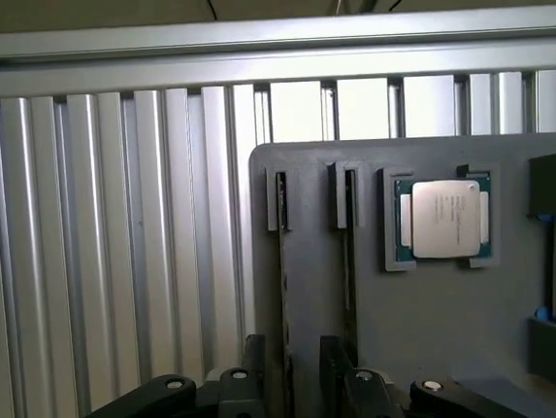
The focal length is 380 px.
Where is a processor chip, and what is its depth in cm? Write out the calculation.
Location: (447, 219)
Edge pixels: (448, 180), (448, 257)
Apparent span = 257 − 180 = 77 px
Real span ≈ 4.2 cm
Distance = focal length × real span ÷ apparent span = 380 × 4.2 ÷ 77 = 20.7 cm
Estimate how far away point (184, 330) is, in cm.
23.3
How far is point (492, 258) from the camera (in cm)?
21.1
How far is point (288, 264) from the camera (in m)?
0.223
